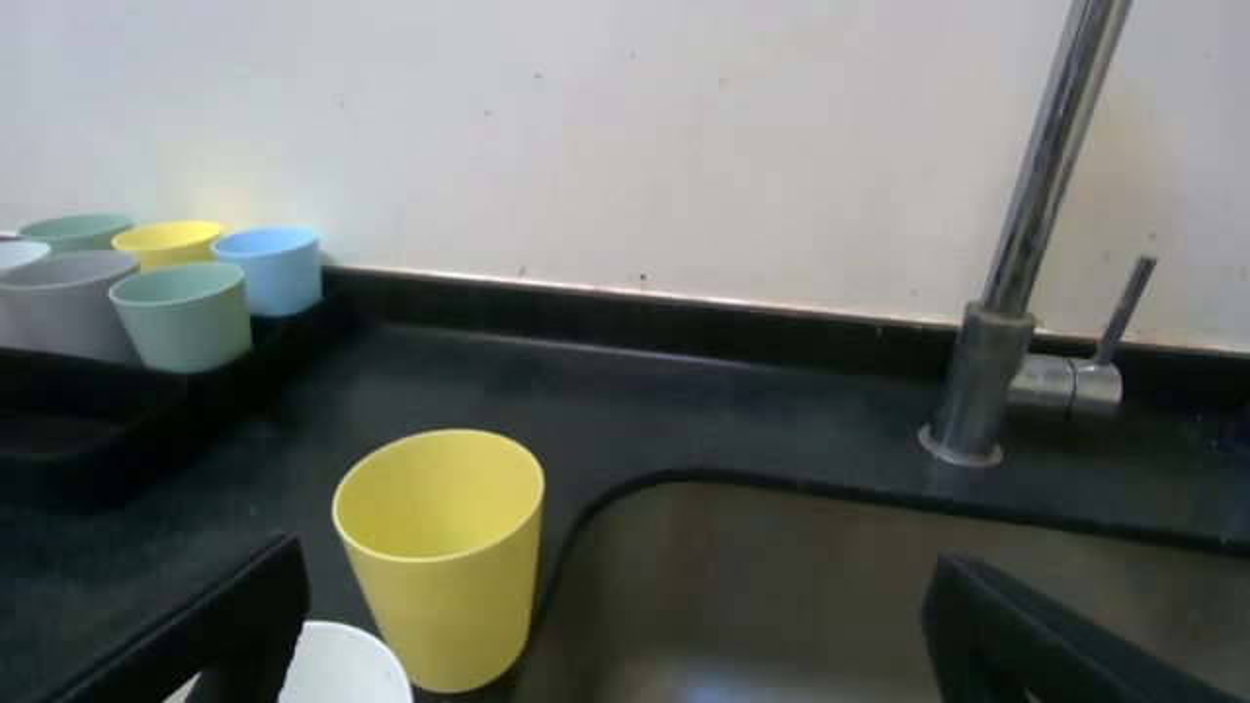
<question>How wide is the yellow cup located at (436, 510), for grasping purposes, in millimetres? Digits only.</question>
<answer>67</answer>
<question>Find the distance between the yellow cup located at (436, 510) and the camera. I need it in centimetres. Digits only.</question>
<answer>26.8</answer>
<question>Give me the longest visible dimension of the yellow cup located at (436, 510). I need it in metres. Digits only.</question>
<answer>0.099</answer>
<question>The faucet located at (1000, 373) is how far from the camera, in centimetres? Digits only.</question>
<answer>35.4</answer>
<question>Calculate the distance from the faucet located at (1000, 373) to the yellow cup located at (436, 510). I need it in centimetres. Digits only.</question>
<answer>30.7</answer>
